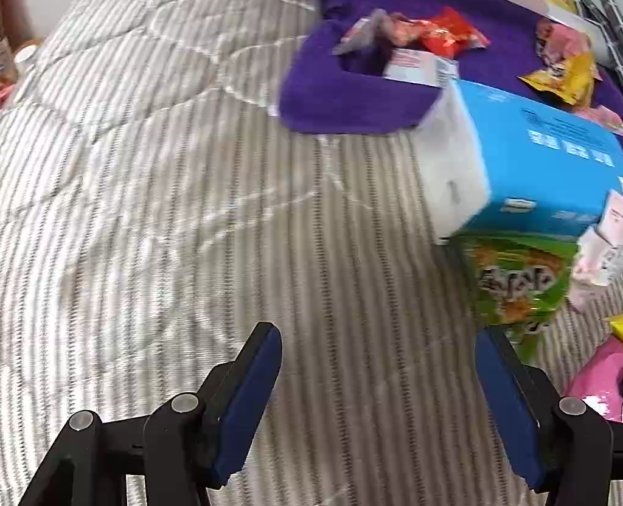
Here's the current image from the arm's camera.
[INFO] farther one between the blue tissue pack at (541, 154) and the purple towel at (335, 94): purple towel
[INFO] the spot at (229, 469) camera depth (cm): 7.3
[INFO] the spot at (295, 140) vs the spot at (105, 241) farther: spot at (295, 140)
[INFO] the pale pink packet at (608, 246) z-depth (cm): 16.7
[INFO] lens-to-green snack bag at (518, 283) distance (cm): 16.1
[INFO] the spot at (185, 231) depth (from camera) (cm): 18.4
